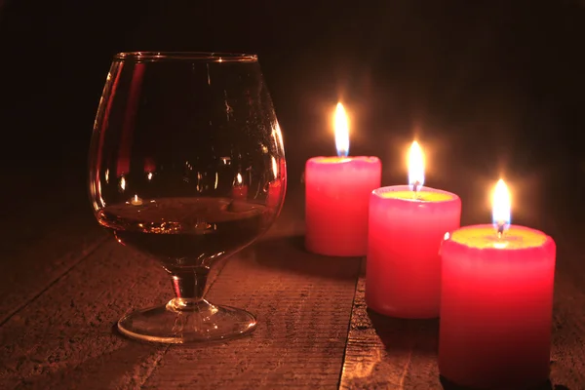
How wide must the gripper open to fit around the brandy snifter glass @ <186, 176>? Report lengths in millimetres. 86 millimetres
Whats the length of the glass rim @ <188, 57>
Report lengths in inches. 2.4 inches
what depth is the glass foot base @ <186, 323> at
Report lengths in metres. 0.585 metres
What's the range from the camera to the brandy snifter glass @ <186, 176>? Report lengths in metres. 0.566 metres
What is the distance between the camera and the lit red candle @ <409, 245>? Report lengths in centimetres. 62.1 centimetres
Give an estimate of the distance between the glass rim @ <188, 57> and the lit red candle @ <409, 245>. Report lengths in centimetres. 14.4 centimetres
